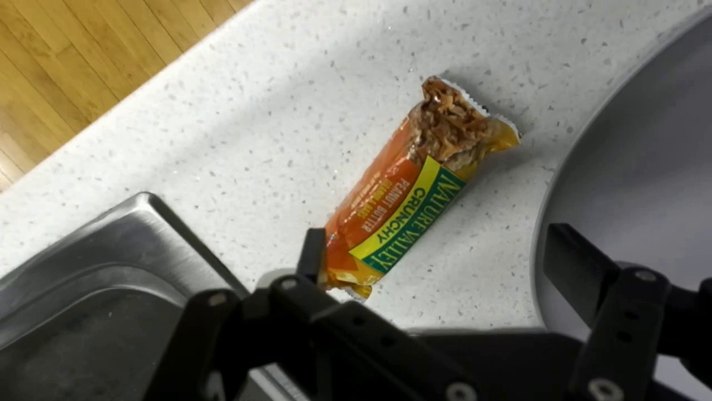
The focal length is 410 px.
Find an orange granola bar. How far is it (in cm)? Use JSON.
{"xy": [400, 195], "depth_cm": 19.6}
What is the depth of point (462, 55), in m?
0.19
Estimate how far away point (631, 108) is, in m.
0.19
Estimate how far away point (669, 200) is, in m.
0.21
